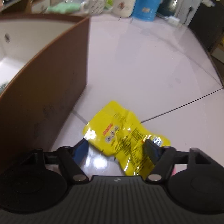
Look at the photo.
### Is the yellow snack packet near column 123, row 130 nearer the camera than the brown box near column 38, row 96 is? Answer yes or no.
no

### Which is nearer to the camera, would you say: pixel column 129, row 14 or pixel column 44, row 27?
pixel column 44, row 27

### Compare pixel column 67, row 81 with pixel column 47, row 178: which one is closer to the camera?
pixel column 47, row 178

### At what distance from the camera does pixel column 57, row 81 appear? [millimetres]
about 112 mm

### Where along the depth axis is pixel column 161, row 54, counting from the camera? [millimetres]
about 299 mm

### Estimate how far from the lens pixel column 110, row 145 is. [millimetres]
about 150 mm

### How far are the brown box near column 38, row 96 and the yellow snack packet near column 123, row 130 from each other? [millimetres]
about 104 mm

